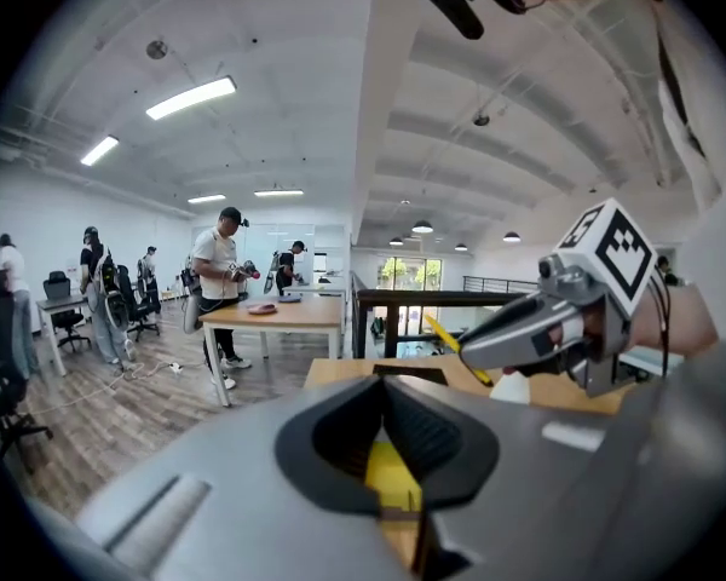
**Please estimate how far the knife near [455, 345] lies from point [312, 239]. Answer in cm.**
558.7

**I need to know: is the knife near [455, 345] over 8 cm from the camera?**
yep

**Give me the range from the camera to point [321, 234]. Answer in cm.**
540.3

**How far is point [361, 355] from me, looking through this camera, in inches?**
34.7

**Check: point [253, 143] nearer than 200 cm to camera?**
nope

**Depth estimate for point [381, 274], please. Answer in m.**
6.217

